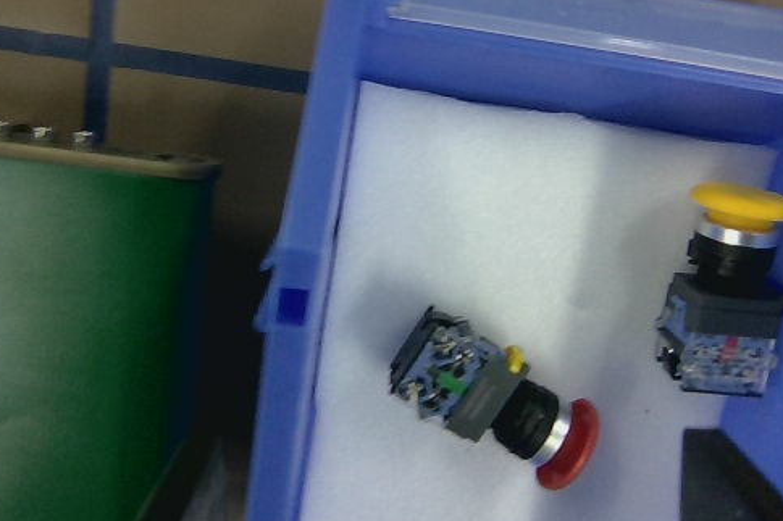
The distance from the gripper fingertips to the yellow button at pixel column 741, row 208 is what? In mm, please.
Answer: About 172 millimetres.
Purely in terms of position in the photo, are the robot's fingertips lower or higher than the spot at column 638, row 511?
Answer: Higher.
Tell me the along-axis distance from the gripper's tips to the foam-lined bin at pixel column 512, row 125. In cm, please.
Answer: About 14.4 centimetres.
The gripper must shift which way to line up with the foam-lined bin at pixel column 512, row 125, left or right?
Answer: Right.
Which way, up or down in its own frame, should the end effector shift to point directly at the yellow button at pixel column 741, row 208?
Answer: Up.
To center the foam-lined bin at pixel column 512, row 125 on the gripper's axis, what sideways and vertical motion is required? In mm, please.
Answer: Right 35 millimetres, up 63 millimetres.
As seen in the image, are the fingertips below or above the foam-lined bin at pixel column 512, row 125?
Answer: Below.
